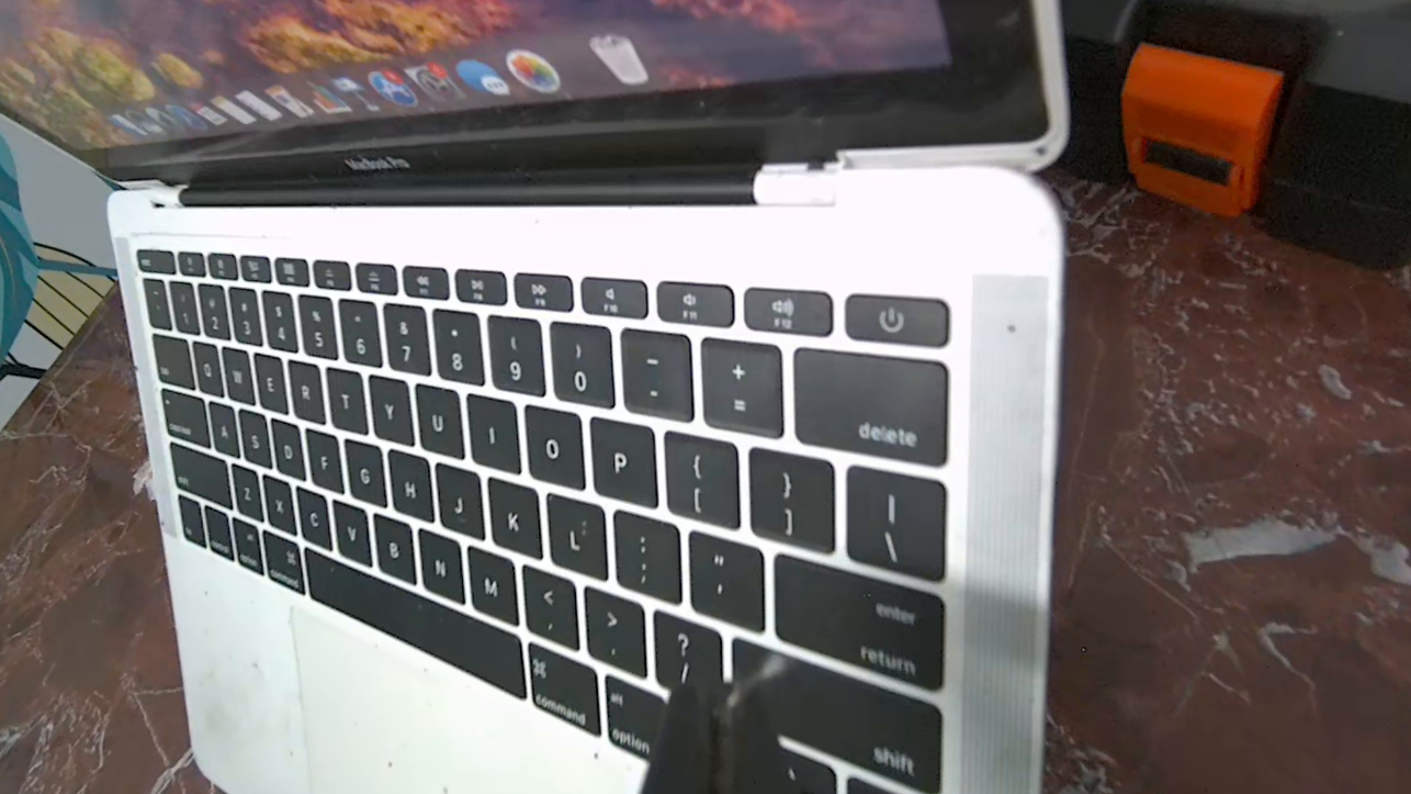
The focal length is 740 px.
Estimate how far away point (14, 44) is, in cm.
19.1
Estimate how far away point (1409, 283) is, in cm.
21.2
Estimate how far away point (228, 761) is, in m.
0.276
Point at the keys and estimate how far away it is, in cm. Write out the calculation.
Pixel: (885, 745)
Edge pixels: (768, 685), (942, 754)
Size in the image = sqrt((942 - 768)^2 + (754 - 685)^2) = 187 px
Real size ≈ 3.3 cm
Distance from the camera = focal length * real size / size in the image = 740 * 3.3 / 187 = 13.1 cm
